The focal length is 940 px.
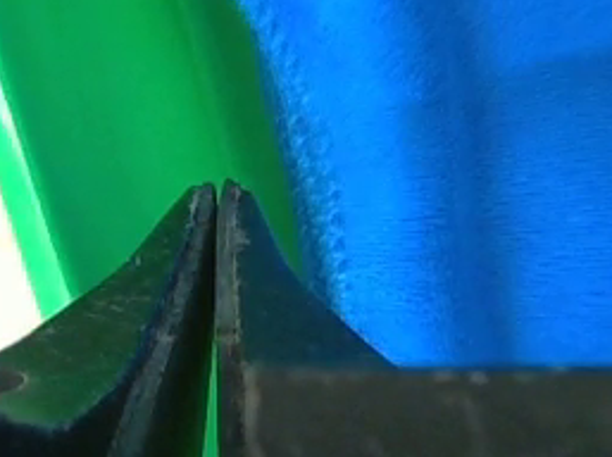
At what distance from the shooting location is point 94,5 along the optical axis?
0.181m

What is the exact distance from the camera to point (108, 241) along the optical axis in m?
0.177

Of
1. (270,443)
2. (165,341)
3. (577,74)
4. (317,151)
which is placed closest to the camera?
(270,443)

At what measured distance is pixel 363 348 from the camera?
0.291ft

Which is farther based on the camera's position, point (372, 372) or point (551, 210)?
point (551, 210)

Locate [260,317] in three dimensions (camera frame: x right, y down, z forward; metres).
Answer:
(-0.005, 0.009, 0.094)

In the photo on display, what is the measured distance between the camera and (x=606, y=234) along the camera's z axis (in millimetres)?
174

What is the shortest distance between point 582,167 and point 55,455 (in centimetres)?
14.1

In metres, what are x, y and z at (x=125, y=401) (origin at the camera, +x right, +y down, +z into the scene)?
(-0.014, 0.013, 0.073)

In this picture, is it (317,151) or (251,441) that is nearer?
(251,441)

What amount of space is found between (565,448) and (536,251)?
0.150 meters

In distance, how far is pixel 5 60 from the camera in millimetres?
161

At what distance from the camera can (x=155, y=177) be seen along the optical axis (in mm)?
190

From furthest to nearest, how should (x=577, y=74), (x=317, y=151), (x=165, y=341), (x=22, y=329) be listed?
(x=22, y=329) → (x=317, y=151) → (x=577, y=74) → (x=165, y=341)

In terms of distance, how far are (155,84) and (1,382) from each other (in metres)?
0.125

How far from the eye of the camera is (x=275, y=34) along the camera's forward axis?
0.179 metres

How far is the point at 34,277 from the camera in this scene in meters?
0.171

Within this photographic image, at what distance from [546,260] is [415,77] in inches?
1.65

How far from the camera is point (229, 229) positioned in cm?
12.4

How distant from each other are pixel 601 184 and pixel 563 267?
0.018 m

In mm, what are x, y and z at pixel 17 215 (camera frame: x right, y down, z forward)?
(-52, -2, 168)

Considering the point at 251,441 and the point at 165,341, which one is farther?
the point at 165,341

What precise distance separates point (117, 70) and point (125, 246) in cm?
3.5
